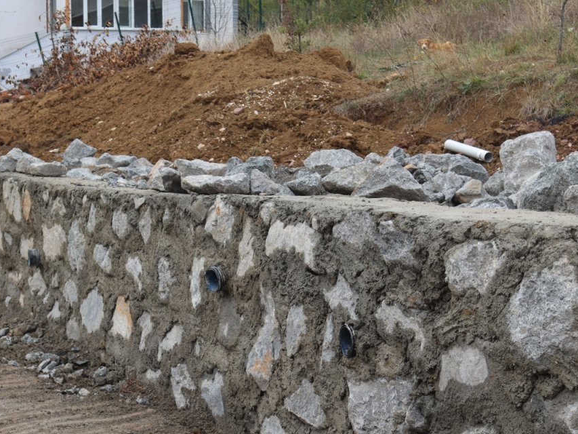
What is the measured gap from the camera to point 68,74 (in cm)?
1293

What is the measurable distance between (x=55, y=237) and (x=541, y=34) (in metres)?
5.25

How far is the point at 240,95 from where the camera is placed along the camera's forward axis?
7826mm

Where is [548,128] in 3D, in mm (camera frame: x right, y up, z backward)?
(1721, 587, -5623)

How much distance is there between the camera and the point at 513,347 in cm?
206

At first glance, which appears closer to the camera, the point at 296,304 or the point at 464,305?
the point at 464,305

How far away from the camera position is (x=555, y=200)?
2.97 m

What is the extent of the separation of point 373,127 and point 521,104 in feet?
3.62

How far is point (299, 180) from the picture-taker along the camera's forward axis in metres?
3.73

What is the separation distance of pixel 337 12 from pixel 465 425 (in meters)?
16.8

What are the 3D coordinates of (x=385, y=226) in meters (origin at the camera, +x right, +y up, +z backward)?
(0.29, -0.03, -2.51)

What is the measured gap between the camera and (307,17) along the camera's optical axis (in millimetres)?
19284

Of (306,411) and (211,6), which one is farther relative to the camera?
(211,6)

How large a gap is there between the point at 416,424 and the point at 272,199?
43.1 inches

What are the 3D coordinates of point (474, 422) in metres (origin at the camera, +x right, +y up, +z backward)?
(0.48, -0.53, -2.20)

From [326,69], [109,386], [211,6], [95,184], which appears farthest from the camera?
[211,6]

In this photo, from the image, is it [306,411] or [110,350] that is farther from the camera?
[110,350]

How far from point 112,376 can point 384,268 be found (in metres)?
2.09

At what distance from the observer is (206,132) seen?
282 inches

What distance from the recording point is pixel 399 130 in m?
6.60

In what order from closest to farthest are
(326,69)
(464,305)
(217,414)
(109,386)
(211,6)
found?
(464,305) → (217,414) → (109,386) → (326,69) → (211,6)

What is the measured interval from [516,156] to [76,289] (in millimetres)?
2466

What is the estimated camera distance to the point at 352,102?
714cm
